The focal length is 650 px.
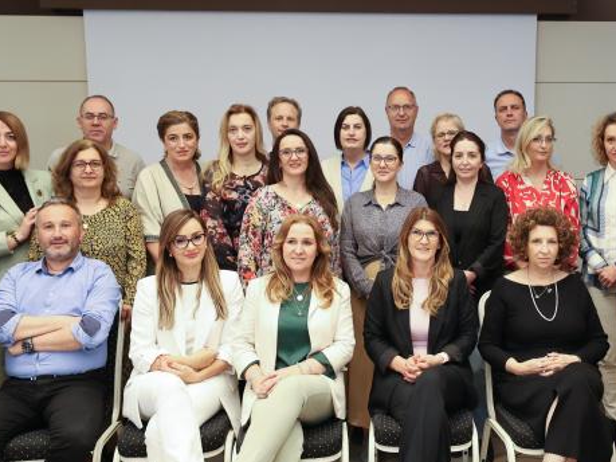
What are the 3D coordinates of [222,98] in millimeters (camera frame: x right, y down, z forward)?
(-689, -1101, 5650)

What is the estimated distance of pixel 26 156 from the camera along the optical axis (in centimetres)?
357

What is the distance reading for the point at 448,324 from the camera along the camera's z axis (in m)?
2.90

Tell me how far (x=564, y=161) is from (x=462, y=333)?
3053 mm

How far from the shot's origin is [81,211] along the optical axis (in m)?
3.37

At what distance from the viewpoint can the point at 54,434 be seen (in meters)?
2.75

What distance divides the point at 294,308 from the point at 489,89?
128 inches

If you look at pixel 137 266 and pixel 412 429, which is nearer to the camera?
pixel 412 429

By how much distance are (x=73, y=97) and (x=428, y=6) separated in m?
3.02

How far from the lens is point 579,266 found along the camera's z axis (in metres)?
3.33

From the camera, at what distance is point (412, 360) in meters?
2.82

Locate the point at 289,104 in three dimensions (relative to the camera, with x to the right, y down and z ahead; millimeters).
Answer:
(-98, -750, 3942)

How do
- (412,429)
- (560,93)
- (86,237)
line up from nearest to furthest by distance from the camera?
(412,429) → (86,237) → (560,93)

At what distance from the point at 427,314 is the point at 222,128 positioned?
1.56 metres

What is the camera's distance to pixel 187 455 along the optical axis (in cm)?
258

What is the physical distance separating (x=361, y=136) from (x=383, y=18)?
213 centimetres

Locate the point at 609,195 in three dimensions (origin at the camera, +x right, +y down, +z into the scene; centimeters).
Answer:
(160, -19, 327)

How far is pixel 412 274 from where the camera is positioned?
300 centimetres

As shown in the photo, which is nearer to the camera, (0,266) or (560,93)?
(0,266)

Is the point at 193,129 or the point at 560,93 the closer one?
the point at 193,129

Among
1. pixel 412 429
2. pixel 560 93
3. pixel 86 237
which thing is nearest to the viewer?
pixel 412 429

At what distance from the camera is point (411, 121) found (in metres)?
4.18

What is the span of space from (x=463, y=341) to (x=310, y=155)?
1.23 meters
